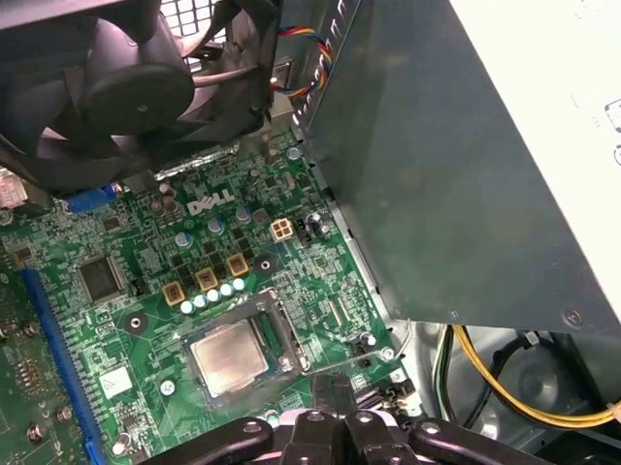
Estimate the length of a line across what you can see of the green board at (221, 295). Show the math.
Physical span ≈ 16.0 cm
Edge pixels: (68, 344), (350, 254)
Span in the image = √((350 - 68)² + (344 - 254)²) = 296 px
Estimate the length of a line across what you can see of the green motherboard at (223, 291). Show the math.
Physical span ≈ 16.2 cm
Edge pixels: (64, 343), (349, 251)
Span in the image = √((349 - 64)² + (343 - 251)²) = 299 px
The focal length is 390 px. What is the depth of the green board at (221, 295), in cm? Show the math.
Depth = focal length · physical span / span in the image = 390 · 16.0 / 296 = 21.1 cm
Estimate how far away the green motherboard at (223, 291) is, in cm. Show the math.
Depth = focal length · physical span / span in the image = 390 · 16.2 / 299 = 21.1 cm
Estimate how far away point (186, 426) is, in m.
0.199
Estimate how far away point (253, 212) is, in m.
0.221
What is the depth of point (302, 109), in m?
0.231
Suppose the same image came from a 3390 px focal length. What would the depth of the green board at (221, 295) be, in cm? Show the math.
Depth = focal length · physical span / span in the image = 3390 · 16.0 / 296 = 183.2 cm
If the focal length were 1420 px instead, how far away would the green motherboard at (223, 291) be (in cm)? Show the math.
Depth = focal length · physical span / span in the image = 1420 · 16.2 / 299 = 76.9 cm
